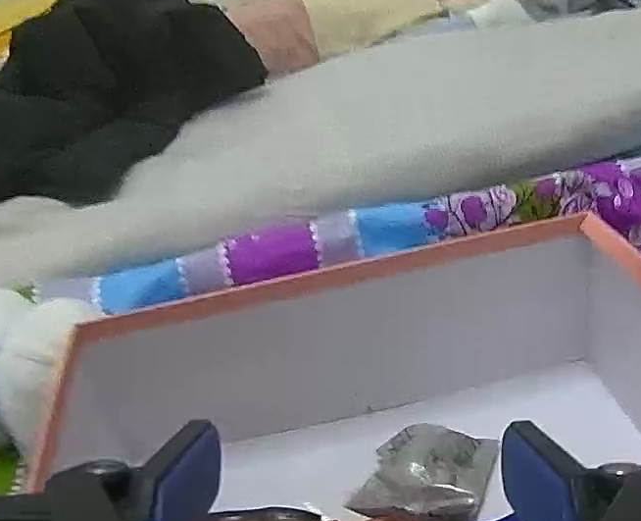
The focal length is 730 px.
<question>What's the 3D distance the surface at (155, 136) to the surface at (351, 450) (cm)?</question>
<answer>57.0cm</answer>
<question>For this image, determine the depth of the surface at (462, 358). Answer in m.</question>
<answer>0.480m</answer>
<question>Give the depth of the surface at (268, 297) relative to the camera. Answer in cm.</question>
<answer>44.4cm</answer>
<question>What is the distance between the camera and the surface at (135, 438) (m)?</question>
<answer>0.469m</answer>
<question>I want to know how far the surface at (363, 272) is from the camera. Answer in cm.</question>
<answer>44.4cm</answer>
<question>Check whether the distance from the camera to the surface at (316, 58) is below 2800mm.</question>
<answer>yes</answer>
